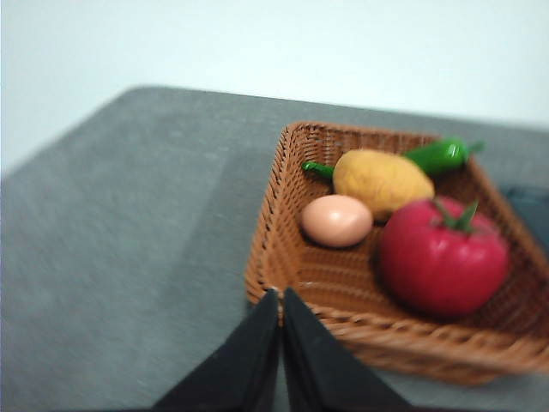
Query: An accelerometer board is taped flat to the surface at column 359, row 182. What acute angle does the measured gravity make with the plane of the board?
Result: 26°
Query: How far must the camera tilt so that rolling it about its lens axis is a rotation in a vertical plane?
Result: 32°
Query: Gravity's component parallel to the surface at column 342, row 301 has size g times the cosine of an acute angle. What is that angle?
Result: 88°
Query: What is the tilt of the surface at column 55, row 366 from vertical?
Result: 90°
